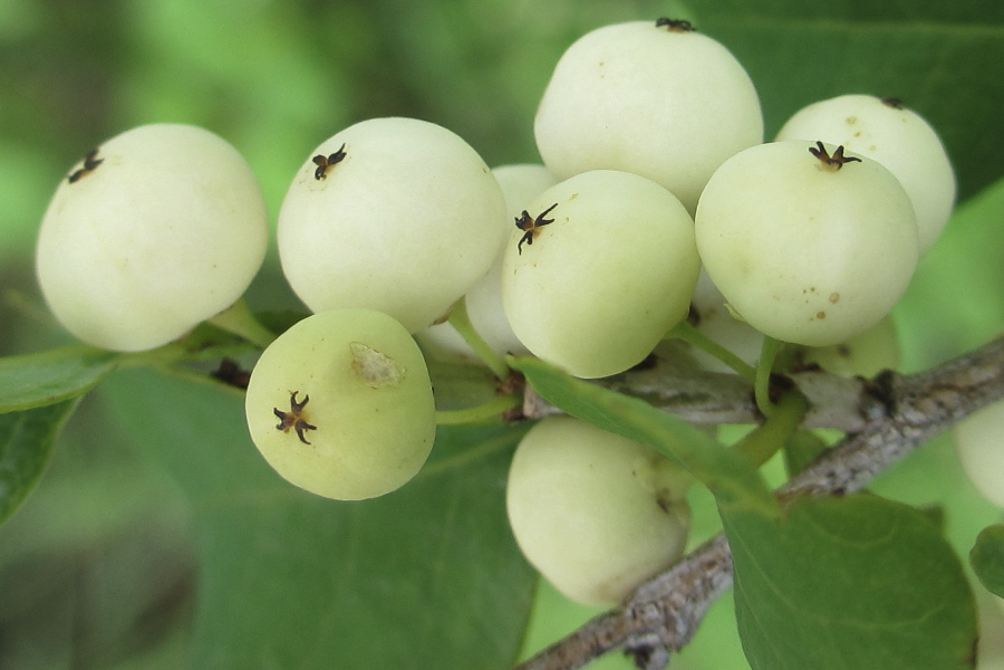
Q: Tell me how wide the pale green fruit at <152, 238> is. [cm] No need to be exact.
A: 1 centimeter
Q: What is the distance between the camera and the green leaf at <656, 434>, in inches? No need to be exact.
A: 2 inches
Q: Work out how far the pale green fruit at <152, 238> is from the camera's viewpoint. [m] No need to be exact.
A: 0.07 meters
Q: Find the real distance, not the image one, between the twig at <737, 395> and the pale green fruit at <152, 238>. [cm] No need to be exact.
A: 3 centimeters
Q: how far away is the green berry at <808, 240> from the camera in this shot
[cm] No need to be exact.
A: 6 centimeters
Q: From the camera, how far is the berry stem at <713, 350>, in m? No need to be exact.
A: 0.07 meters
